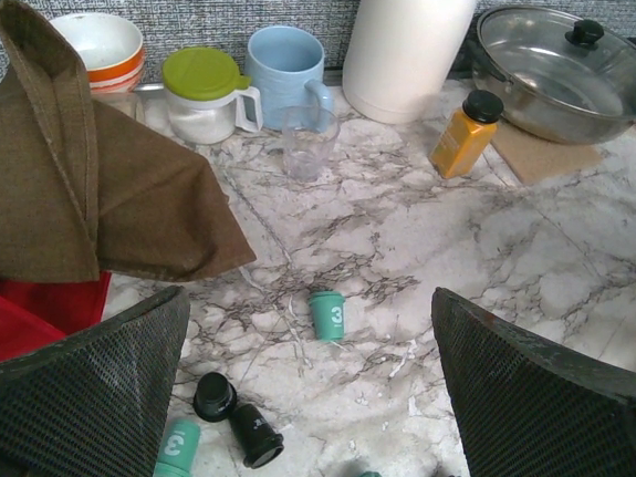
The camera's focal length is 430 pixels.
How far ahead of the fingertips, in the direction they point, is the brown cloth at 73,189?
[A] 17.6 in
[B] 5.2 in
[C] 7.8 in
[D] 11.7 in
C
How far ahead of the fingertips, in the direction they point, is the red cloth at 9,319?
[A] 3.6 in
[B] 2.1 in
A
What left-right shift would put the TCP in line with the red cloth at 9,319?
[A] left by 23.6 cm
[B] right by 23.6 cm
A
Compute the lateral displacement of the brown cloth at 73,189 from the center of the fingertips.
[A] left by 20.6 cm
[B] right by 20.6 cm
A
